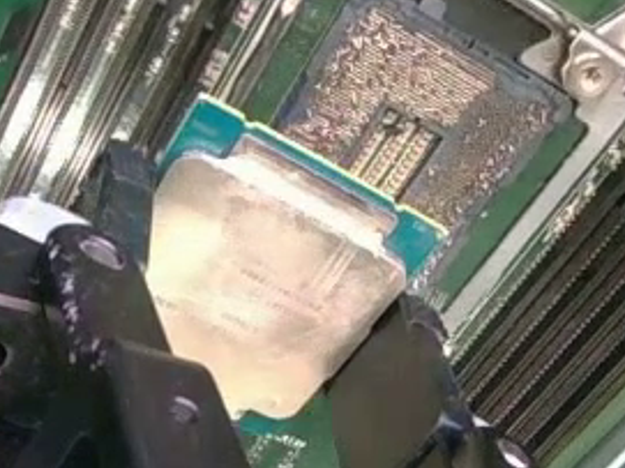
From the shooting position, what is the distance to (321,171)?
0.141 meters

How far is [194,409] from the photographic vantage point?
0.280ft

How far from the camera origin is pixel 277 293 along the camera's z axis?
0.146 meters

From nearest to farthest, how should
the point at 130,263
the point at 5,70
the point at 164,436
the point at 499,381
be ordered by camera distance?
the point at 164,436 → the point at 130,263 → the point at 5,70 → the point at 499,381

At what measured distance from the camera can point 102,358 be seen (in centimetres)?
8.7

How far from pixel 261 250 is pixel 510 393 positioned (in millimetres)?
109

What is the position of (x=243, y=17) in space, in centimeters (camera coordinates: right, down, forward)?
(-1.4, -4.2, 18.5)

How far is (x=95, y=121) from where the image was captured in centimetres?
19.0

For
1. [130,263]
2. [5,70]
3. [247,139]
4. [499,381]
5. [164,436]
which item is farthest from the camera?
[499,381]

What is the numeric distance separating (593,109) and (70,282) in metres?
0.130

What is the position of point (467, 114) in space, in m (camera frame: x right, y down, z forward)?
(0.031, -0.024, 0.195)

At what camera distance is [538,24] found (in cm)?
19.0

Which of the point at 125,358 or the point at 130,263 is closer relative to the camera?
the point at 125,358

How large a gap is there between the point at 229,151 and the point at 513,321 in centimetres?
10.7

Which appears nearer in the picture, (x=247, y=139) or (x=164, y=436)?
(x=164, y=436)

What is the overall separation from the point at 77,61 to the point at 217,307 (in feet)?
0.223

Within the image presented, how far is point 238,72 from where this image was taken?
0.189 metres

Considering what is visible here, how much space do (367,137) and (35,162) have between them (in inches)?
2.76

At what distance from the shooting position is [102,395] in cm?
8.4

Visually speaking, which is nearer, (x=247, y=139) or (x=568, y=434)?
(x=247, y=139)

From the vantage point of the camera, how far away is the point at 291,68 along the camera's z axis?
0.189 metres

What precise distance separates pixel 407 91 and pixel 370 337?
60mm

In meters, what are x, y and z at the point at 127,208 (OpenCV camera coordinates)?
(-0.025, -0.003, 0.125)
